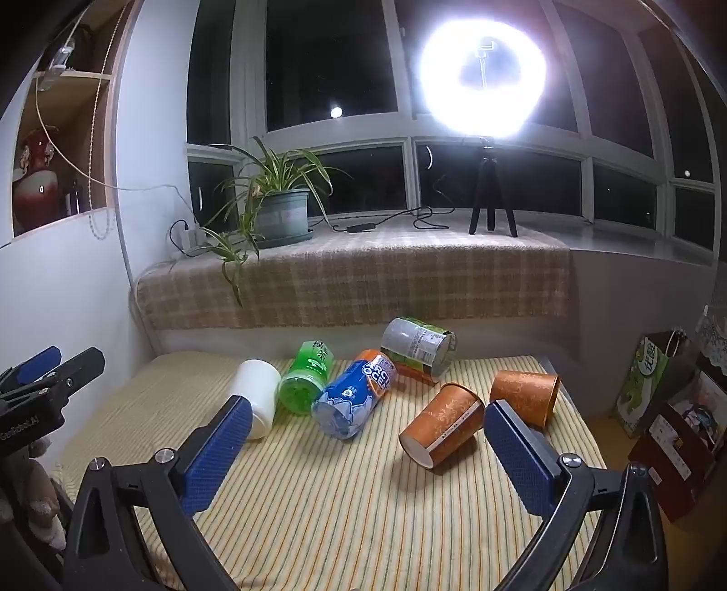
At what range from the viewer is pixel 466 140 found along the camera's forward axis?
96.3 centimetres

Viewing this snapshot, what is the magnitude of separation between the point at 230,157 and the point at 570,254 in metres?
1.22

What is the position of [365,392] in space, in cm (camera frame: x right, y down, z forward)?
(0.1, 9.6, 34.0)

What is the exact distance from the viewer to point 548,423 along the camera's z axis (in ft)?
0.97

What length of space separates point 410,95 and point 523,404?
3.942 feet

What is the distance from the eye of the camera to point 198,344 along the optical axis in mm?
560

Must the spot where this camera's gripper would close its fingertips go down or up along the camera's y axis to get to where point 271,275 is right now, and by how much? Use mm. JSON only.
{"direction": "up", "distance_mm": 107}

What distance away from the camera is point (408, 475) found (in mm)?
271

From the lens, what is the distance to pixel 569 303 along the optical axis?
0.43 m

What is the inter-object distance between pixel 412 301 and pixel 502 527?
1.195 ft

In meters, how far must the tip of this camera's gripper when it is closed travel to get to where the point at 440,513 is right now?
0.20

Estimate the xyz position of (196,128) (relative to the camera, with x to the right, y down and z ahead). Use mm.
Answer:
(-713, -787, 818)

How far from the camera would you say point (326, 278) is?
1.518ft

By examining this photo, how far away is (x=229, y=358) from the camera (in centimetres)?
53.6

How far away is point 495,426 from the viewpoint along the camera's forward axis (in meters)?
0.10

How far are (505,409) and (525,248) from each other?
405mm

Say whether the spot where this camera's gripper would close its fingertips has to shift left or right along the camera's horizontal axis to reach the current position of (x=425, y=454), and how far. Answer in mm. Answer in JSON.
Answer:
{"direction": "right", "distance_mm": 61}

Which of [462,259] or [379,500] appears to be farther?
[462,259]

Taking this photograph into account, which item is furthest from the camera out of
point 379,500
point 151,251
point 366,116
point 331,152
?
point 331,152

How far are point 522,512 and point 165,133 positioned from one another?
1119 millimetres

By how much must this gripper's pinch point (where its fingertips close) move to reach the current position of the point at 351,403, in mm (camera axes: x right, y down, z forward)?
(-17, 67, 185)

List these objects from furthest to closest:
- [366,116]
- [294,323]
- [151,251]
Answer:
1. [366,116]
2. [151,251]
3. [294,323]

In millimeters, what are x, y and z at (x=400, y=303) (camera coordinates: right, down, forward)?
(58, -21, 469)

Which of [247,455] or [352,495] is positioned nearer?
[352,495]

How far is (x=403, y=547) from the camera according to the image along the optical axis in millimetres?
190

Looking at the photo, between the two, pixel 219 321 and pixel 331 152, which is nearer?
pixel 219 321

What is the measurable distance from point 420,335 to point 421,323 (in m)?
0.03
